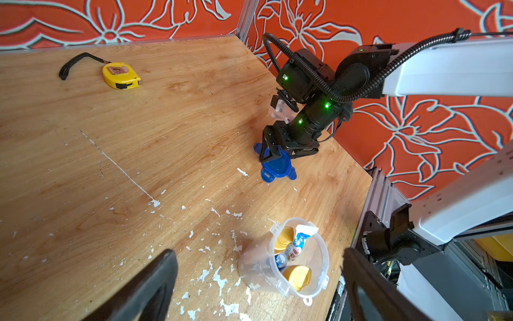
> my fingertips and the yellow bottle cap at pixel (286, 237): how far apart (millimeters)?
153 millimeters.
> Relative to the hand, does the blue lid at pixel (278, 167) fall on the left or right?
Right.
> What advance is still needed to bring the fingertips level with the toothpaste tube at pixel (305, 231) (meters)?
0.102 meters.
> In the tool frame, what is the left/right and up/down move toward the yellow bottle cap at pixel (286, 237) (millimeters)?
35 millimeters right, 109 millimeters down.
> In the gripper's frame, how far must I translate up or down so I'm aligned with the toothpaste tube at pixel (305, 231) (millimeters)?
96 millimeters down.
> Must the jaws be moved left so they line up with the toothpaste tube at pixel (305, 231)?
Nope.
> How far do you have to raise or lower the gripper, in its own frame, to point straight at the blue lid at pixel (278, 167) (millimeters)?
116 millimeters down.
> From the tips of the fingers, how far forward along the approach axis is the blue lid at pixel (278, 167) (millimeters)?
284 millimeters.
